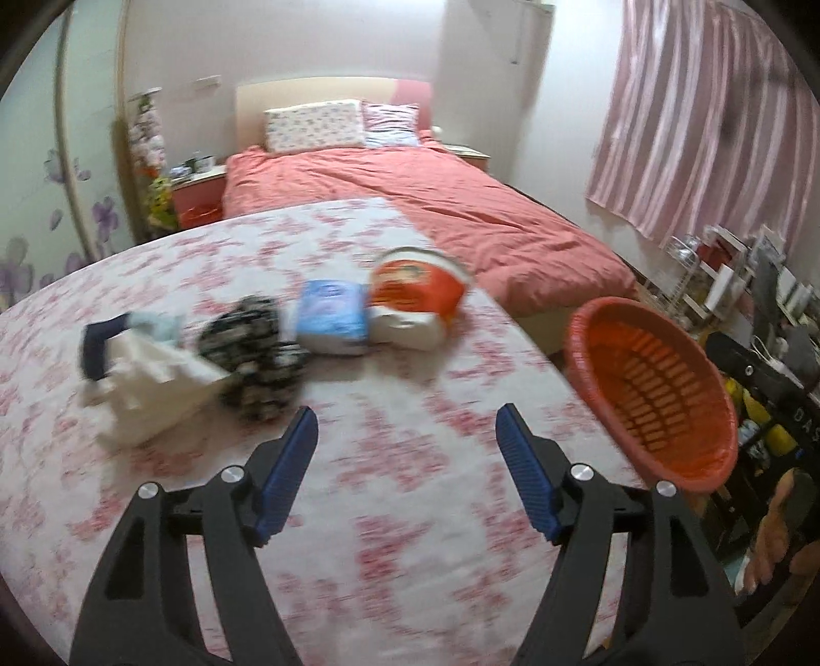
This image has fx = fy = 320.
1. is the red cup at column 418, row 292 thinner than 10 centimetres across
Yes
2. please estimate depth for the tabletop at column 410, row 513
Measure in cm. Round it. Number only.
15
